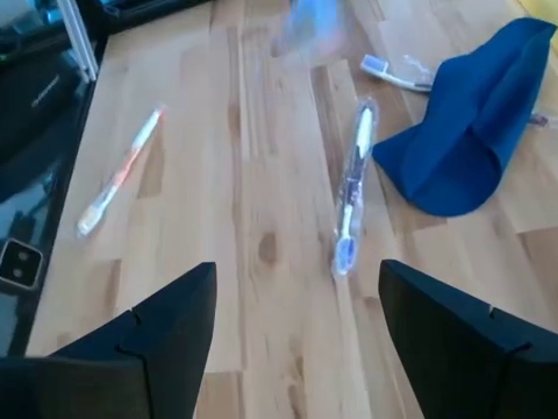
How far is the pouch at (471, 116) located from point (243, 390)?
Straight line: 29.2 cm.
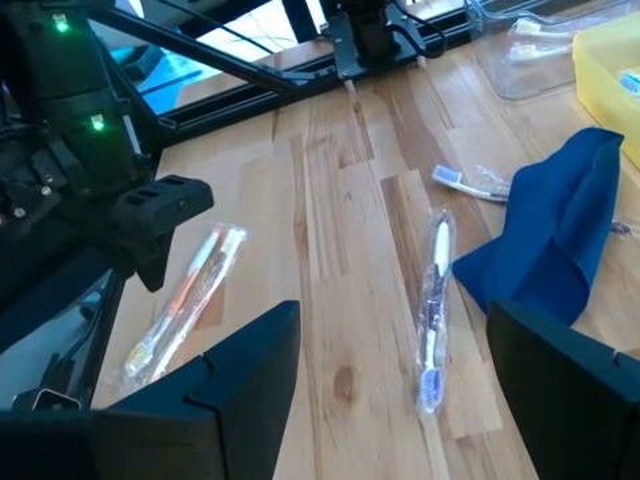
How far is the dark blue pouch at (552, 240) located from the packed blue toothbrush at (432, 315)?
Straight line: 11.4 cm.
